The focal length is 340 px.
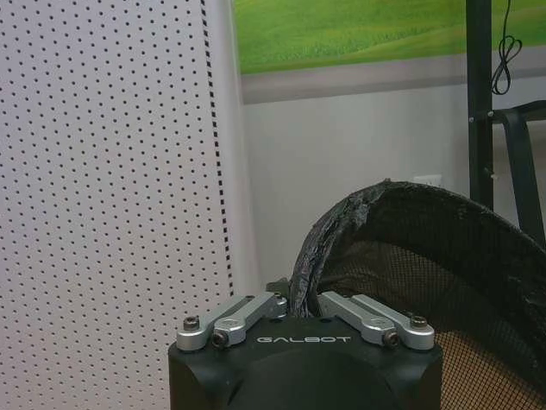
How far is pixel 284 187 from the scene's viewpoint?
1004 millimetres

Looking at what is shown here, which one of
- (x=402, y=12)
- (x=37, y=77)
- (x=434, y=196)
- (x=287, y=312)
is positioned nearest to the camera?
(x=287, y=312)

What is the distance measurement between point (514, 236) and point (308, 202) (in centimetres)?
75.2

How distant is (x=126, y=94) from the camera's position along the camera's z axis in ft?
1.53

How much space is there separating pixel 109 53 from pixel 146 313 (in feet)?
1.21

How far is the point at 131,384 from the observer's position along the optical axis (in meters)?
0.51

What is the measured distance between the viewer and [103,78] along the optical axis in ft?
1.53

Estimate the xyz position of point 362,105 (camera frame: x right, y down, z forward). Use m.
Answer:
(0.257, -0.284, 0.977)

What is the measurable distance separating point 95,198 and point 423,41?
0.94 m

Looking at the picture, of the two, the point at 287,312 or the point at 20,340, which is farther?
the point at 20,340

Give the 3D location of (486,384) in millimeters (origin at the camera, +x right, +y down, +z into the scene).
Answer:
(171, 144, 266)

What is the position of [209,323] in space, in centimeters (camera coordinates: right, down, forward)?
(-2.6, 4.8, 13.6)

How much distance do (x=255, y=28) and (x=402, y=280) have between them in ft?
2.91

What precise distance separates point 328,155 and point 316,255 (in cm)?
83.1

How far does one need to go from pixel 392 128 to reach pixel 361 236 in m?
0.80

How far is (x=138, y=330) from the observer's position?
0.50m

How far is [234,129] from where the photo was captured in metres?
0.50

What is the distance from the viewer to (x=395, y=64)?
0.96 meters

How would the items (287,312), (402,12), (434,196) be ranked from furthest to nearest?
(402,12)
(434,196)
(287,312)

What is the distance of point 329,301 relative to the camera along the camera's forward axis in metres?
0.17

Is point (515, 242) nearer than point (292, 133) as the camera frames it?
Yes

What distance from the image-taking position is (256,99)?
0.98 metres
